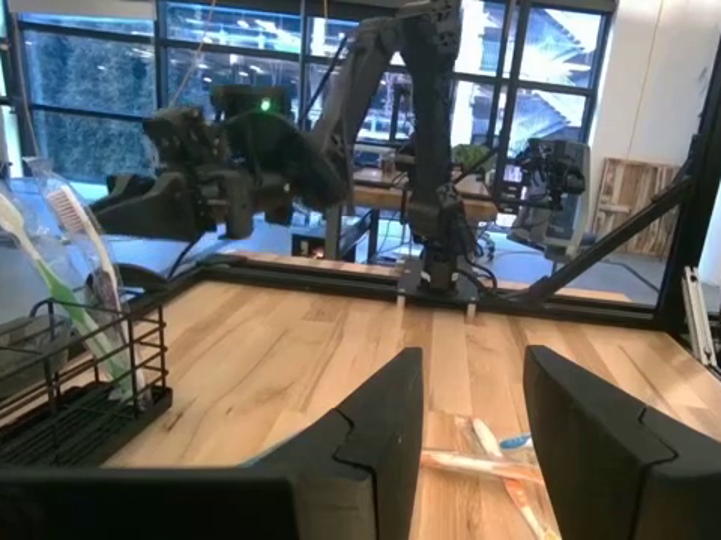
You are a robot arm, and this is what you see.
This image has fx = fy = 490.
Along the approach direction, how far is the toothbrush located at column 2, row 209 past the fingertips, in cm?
approx. 22.5 cm
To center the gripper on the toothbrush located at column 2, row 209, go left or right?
left
